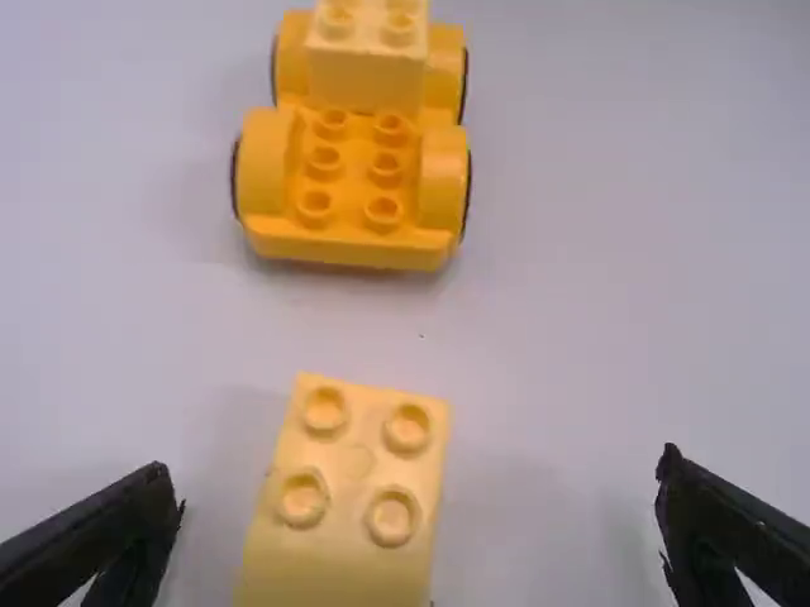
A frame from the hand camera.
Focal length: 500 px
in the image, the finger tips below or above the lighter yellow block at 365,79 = below
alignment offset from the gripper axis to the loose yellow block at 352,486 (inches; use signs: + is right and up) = [-0.5, 0.2]
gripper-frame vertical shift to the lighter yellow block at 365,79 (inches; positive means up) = 2.7
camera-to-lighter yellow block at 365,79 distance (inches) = 5.2
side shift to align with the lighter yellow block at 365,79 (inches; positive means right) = -0.6
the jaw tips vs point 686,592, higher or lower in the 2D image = higher
